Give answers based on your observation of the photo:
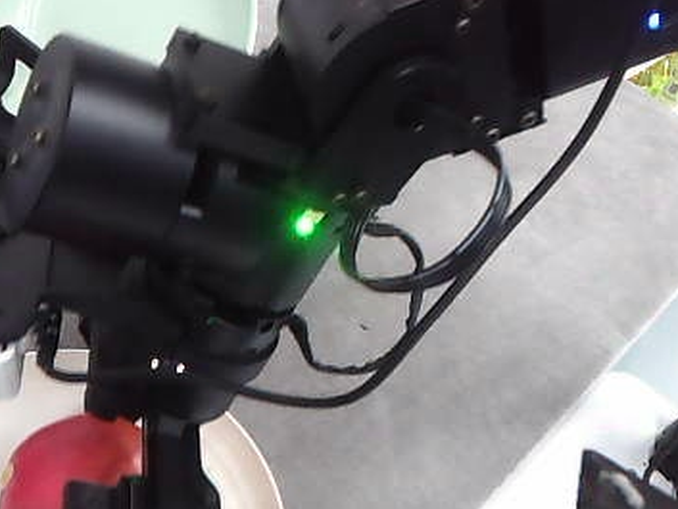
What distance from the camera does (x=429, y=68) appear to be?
22.5 centimetres

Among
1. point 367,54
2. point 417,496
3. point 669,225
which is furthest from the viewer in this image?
point 669,225

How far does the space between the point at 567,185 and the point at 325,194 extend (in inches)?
22.47

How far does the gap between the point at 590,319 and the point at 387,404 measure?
0.669ft

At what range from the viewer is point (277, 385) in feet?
1.729

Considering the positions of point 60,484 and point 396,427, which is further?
point 396,427

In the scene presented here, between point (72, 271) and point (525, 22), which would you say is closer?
point (525, 22)

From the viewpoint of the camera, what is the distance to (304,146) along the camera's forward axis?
24.3 centimetres

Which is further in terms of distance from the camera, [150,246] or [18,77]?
[18,77]

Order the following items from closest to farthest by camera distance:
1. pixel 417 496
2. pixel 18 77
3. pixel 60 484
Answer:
pixel 60 484
pixel 417 496
pixel 18 77

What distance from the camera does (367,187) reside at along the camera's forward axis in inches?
9.97

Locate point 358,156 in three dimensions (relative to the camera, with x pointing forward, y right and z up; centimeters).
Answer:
(24.2, 0.5, 2.7)

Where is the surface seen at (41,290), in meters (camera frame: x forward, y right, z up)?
(0.276, -0.096, -0.012)

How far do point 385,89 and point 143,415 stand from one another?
0.581ft

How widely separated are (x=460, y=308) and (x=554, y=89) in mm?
391

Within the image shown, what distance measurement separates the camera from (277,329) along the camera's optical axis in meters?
0.302

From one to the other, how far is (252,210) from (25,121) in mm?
74

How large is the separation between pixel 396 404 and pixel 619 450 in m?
0.156

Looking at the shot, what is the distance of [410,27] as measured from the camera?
0.217m

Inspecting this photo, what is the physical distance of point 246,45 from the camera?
529mm

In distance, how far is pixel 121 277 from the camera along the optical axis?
0.277m

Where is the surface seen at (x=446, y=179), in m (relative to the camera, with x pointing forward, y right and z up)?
(0.733, 0.088, 0.062)

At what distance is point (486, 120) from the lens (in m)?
0.250
